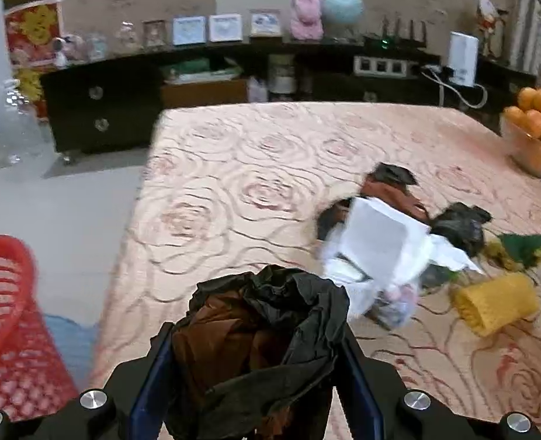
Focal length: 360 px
**Question:** Judge whether point (125, 415) lies more than 13 cm away from the camera. (Y/N)
**Answer:** N.

**Question:** Compute the depth of point (252, 193) in camera coordinates. Answer in centimetres. Tell me briefly.
**Answer:** The distance between the lens and point (252, 193) is 40.5 cm.

**Question:** is point (87, 176) behind point (219, 182) depth-wise
(Y/N)
**Answer:** Y.

